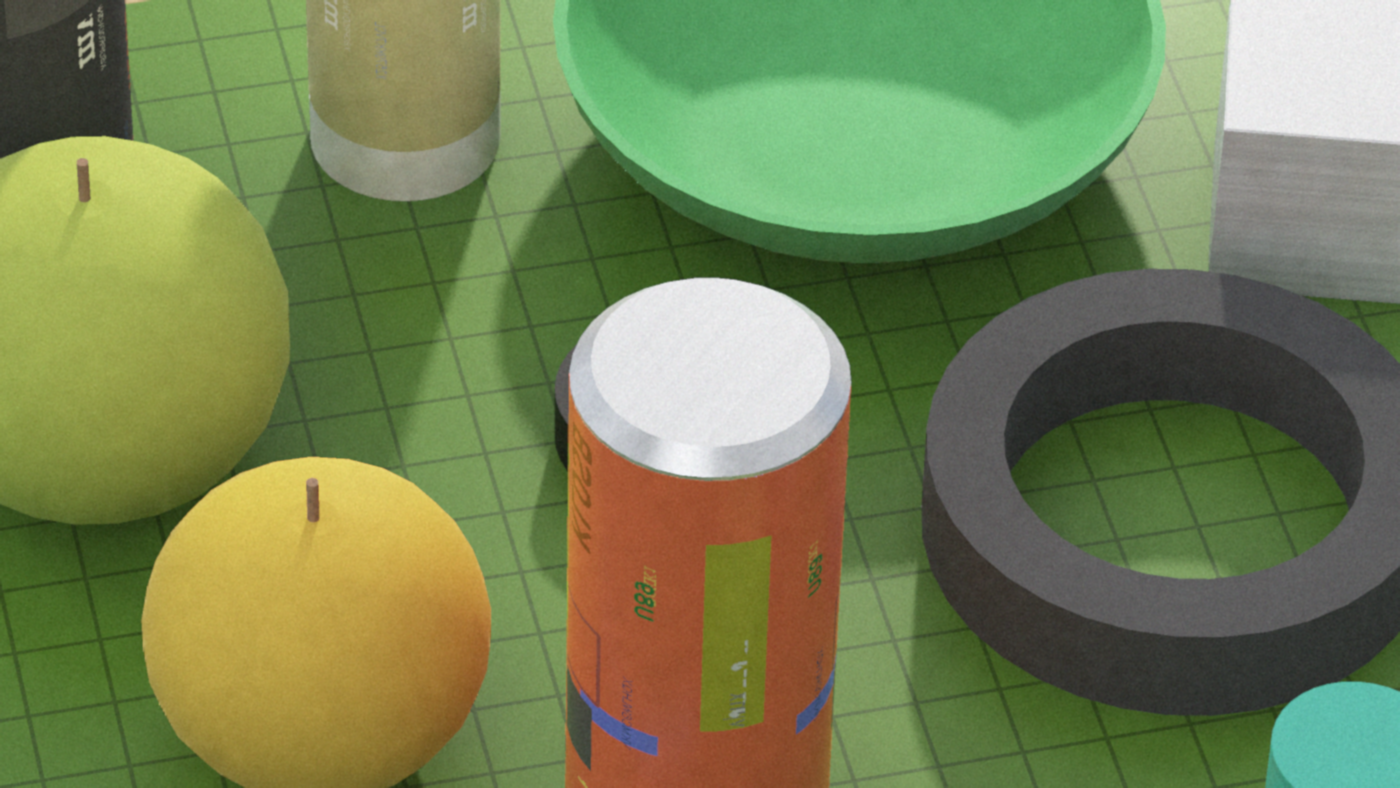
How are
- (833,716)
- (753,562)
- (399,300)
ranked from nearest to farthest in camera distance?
(753,562) < (833,716) < (399,300)

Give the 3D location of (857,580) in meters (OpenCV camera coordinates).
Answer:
(0.033, 0.039, 1.319)

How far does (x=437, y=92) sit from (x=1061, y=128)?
5.61 inches

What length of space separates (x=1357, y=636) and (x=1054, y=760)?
0.069 meters

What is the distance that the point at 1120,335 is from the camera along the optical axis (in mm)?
1342

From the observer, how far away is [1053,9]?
4.684 feet

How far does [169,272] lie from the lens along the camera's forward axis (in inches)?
50.36

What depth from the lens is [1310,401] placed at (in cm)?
134.0

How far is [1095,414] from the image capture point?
4.447 feet

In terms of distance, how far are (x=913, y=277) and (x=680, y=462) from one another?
0.235m

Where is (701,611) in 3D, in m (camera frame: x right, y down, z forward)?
(0.000, 0.041, 1.184)

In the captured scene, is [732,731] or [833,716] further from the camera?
[833,716]

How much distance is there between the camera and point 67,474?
4.214 ft

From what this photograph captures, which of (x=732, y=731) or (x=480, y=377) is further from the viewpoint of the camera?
(x=480, y=377)

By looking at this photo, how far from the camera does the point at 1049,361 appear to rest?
4.377ft

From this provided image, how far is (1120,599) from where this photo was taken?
128.4cm

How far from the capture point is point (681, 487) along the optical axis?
3.808ft

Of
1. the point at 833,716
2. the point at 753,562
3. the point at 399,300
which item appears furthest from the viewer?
the point at 399,300

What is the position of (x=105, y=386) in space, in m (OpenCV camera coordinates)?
(-0.121, -0.002, 1.274)

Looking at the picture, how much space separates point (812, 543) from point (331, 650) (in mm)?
106

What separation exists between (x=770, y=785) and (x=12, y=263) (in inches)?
7.60

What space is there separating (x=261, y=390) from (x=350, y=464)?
49 millimetres

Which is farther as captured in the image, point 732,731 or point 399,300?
point 399,300
